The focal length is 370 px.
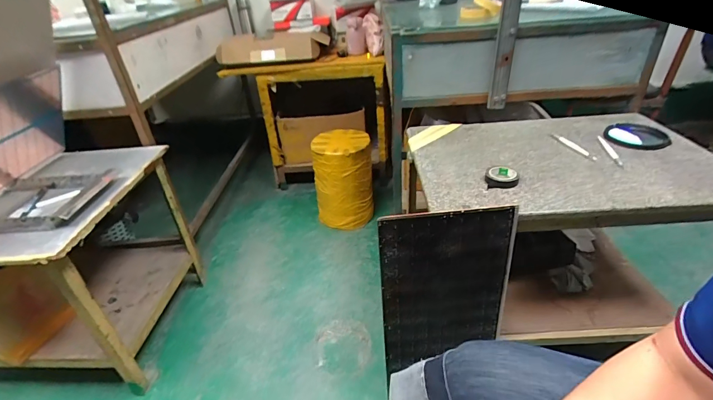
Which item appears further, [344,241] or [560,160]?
[344,241]

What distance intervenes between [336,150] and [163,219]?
0.93m

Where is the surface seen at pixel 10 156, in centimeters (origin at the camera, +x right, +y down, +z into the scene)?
(-76.4, -9.7, 81.6)

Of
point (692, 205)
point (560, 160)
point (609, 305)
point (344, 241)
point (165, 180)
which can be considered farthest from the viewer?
point (344, 241)

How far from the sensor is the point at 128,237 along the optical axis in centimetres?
128.1

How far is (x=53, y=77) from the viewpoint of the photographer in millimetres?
863

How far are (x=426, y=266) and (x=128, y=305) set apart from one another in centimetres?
81.1

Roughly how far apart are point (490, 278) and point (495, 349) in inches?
9.44

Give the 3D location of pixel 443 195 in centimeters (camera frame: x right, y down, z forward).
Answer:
(16.7, -0.8, 71.2)

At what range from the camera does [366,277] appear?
4.027 feet

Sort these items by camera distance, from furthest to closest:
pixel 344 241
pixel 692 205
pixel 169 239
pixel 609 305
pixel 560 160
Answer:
pixel 344 241 > pixel 169 239 > pixel 609 305 > pixel 560 160 > pixel 692 205

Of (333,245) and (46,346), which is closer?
(46,346)

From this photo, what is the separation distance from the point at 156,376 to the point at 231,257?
1.527 feet

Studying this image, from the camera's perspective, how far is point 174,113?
1744mm

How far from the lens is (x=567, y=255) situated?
99.9cm

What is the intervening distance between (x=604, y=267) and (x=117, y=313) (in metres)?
1.29

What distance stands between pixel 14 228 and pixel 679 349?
1001mm

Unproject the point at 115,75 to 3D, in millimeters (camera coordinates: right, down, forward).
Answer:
(-585, -302, 896)

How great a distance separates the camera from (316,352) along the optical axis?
1.01m

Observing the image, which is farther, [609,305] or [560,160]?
[609,305]

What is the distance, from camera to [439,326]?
0.76 meters

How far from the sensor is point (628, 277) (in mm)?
958

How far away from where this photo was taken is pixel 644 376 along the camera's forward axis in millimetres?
327
